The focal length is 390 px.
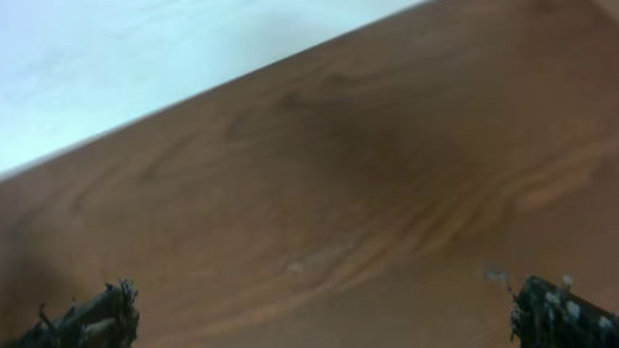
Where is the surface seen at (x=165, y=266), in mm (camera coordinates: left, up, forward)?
(180, -116, 477)

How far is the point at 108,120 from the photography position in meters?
0.573

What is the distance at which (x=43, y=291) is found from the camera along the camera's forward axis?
48.7 centimetres

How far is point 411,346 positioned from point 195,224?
0.969ft

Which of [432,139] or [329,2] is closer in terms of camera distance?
[432,139]

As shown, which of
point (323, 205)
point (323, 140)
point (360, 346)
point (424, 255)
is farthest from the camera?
point (323, 140)

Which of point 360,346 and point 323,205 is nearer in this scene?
point 360,346

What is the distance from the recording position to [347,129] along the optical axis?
524mm

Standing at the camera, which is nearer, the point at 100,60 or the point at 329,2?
the point at 100,60

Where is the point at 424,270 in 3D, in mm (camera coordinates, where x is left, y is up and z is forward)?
(-129, -108, 427)

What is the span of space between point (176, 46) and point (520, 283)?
0.504 metres

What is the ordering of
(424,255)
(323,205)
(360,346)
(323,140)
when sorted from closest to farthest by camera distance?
(360,346) → (424,255) → (323,205) → (323,140)

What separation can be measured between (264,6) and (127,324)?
19.23 inches

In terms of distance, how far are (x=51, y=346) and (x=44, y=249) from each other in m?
0.546

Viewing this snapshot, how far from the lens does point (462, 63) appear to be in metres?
0.543

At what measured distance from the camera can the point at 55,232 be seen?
1.718ft

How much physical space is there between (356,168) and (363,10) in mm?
250

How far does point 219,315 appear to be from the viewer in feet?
1.446

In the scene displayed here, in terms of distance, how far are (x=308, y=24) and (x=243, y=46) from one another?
0.100 metres

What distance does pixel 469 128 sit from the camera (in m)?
0.496

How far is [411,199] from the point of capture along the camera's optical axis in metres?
0.466

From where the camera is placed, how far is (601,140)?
461 mm

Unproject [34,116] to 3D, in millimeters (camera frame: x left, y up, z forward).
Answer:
(373, 78, 522)
